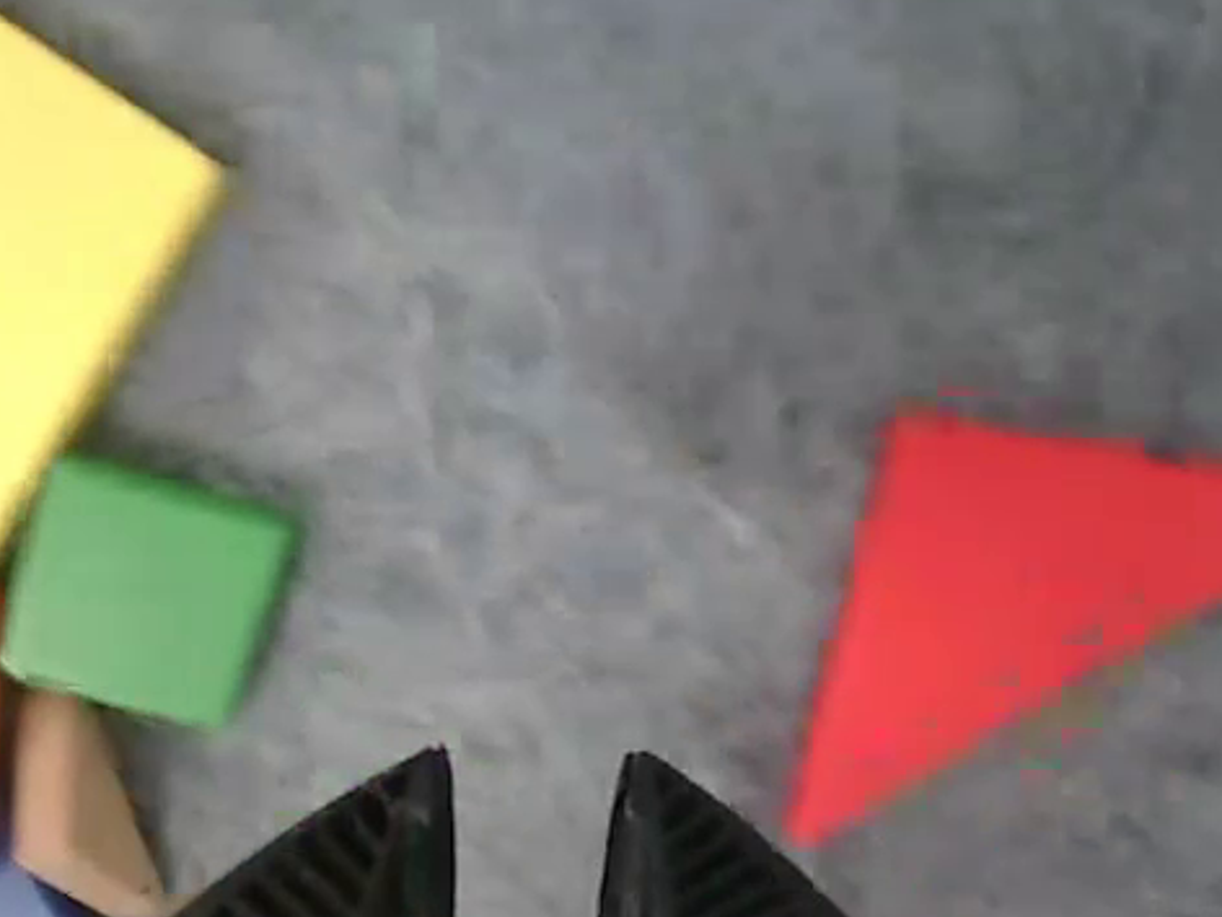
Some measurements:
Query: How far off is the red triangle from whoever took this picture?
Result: About 6.9 inches.
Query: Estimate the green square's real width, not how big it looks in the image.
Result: About 1.5 inches.
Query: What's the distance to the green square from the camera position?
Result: About 6.8 inches.
